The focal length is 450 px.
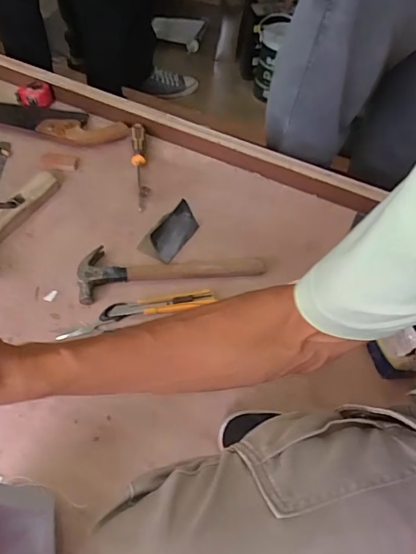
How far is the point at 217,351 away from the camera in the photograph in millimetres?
350

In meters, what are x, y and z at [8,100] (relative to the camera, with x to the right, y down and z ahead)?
(-0.461, -0.402, 1.010)

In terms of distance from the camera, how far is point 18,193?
0.843 meters

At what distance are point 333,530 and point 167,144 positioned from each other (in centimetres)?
88.4

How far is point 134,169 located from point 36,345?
2.232 ft

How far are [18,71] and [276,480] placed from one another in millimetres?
1085

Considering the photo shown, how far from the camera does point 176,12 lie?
194.4 cm

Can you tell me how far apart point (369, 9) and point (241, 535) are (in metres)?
0.834

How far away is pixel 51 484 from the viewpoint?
55.3cm

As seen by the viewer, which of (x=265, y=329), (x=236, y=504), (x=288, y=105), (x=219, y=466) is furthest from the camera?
(x=288, y=105)

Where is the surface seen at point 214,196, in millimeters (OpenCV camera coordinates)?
(7, -161, 924)

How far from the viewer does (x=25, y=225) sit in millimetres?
801

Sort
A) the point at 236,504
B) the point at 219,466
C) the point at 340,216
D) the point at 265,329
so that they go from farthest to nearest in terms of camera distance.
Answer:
the point at 340,216 → the point at 265,329 → the point at 219,466 → the point at 236,504

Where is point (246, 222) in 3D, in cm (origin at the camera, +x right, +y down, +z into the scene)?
(6.8, -10.4, 88.9)

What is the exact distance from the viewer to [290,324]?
14.60 inches

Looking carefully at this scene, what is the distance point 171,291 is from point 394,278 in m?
0.503

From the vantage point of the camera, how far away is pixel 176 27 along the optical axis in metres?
1.968

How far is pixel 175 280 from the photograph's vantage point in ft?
2.536

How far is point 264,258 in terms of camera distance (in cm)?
80.0

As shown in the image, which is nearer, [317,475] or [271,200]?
[317,475]

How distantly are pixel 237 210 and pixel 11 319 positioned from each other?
47.4cm

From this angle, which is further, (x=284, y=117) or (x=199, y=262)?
(x=284, y=117)
